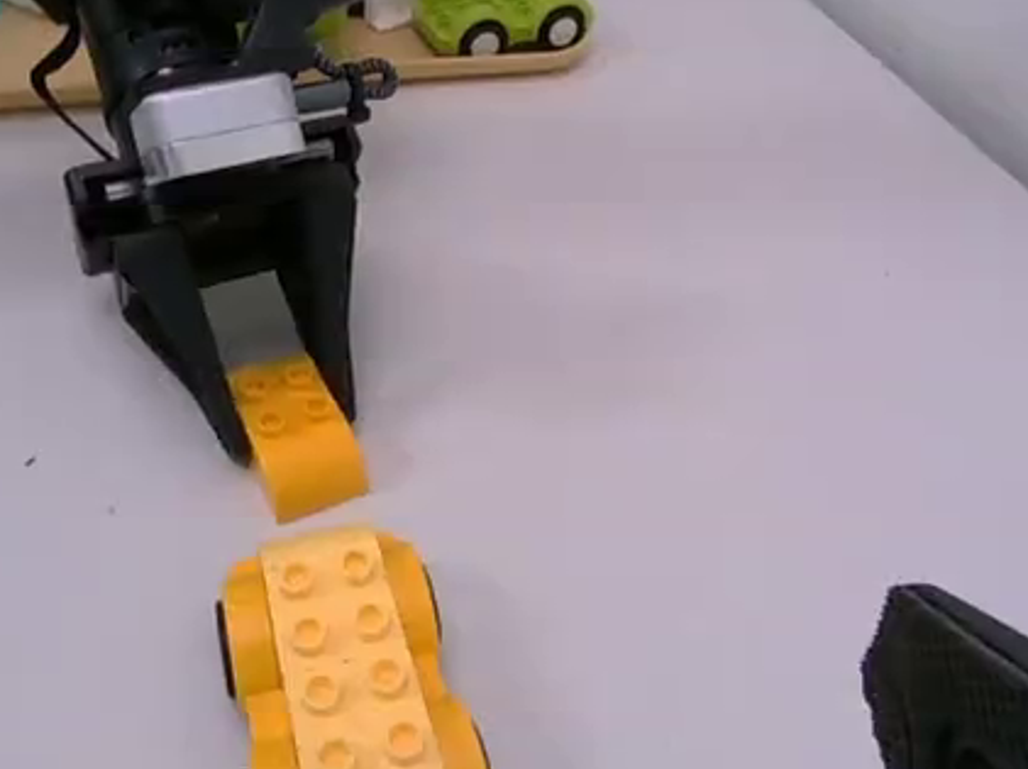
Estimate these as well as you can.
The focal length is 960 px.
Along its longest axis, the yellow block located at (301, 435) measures 2.1in.
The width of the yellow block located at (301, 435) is 1.3in.
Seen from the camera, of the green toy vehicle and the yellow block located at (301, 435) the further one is the green toy vehicle.
